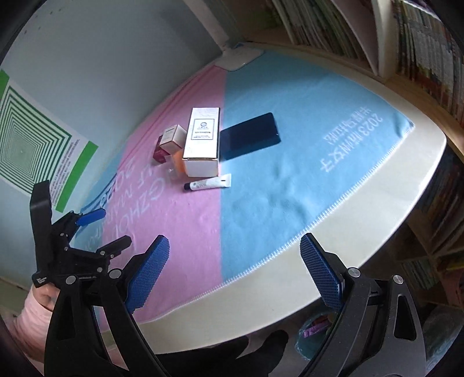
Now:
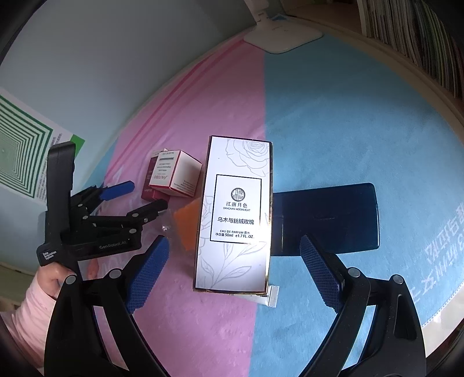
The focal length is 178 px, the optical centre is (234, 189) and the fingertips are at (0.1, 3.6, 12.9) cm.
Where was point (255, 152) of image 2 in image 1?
[212, 111]
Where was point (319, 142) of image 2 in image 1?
[251, 108]
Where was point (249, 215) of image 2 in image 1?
[208, 130]
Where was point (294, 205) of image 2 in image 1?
[233, 130]
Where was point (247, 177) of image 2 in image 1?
[207, 118]
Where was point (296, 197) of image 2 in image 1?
[234, 127]
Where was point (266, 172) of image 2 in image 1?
[216, 116]
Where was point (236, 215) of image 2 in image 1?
[202, 130]
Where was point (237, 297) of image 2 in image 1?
[209, 190]
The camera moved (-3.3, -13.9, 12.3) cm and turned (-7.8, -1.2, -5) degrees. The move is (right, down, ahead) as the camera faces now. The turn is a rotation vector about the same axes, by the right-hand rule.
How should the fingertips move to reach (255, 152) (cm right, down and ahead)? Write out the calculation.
Match in image 1: (212, 111)
Lens distortion: too large to triangulate
Depth ≈ 12.7 cm
Right of the camera = (x - centre x) × depth / focal length = (255 - 234) × 12.7 / 178 = 1.5 cm
Down from the camera = (y - centre y) × depth / focal length = (152 - 189) × 12.7 / 178 = -2.6 cm
From the fingertips = (right, down, depth) - fingertips = (1.5, -2.6, 12.7) - (0.1, 3.6, 12.9) = (1.4, -6.2, -0.2) cm
Between the fingers? no
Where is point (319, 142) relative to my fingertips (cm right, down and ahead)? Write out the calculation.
Match in image 1: (251, 108)
Lens distortion: too large to triangulate
Depth ≈ 15.6 cm
Right of the camera ≈ 8.4 cm
Down from the camera ≈ -4.6 cm
From the fingertips = (right, down, depth) - fingertips = (8.4, -4.6, 15.6) - (0.1, 3.6, 12.9) = (8.3, -8.2, 2.7) cm
Between the fingers? no
